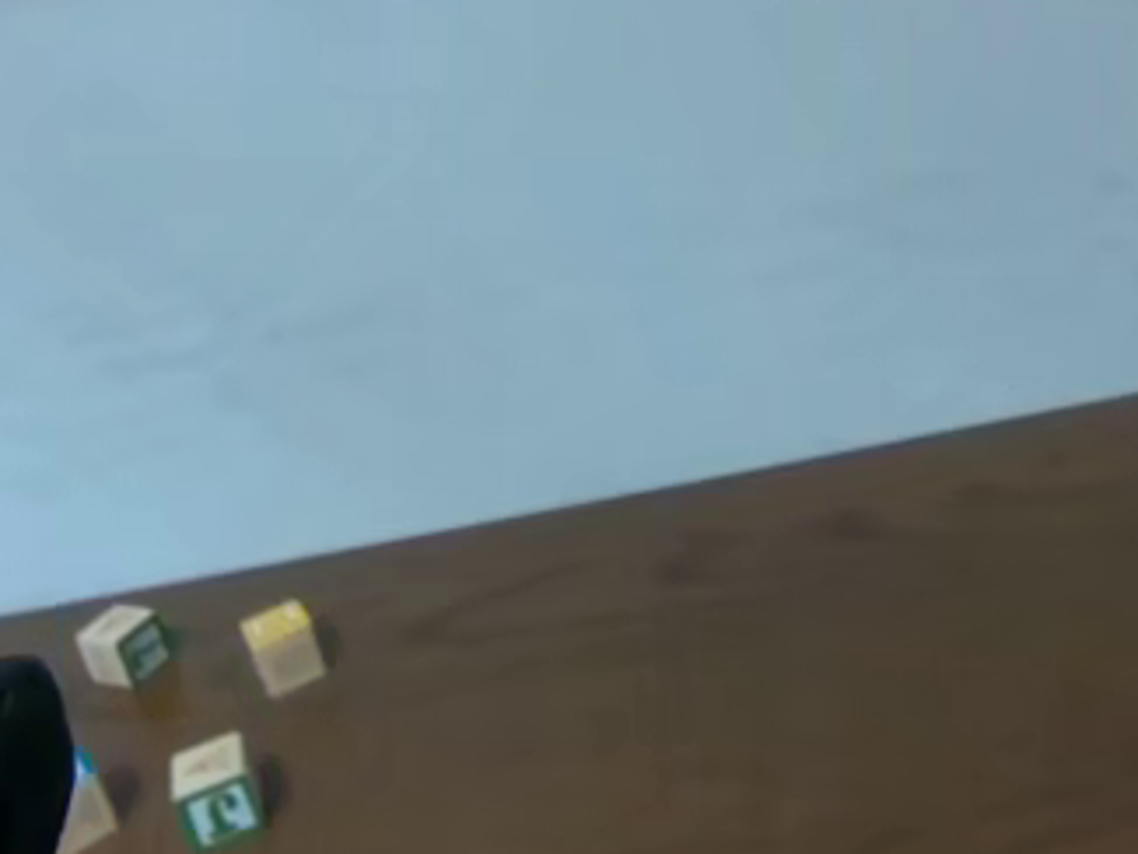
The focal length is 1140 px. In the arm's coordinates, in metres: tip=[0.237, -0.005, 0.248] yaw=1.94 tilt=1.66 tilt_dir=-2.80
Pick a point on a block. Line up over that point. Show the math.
Block: pixel (215, 796)
Spot straight below the gripper: below the image
Offset right in the image ≈ -0.216 m
Offset up in the image ≈ 0.295 m
Image right, in the arm's axes = (cos(yaw), sin(yaw)) = (cos(1.94), sin(1.94)) = (-0.361, 0.933)
Image up, in the arm's axes = (-sin(yaw), cos(yaw)) = (-0.933, -0.361)
Move = offset right × image right + offset up × image up = -0.216 × (-0.361, 0.933) + 0.295 × (-0.933, -0.361) = (-0.197, -0.308) m
Goal = tip + move = (0.237, -0.005) + (-0.197, -0.308) = (0.040, -0.313) m
Distance to move = √((-0.197)² + (-0.308)²) = 0.366 m
Already lined up (within 0.02 m)? 0.366 ≥ 0.02, so no
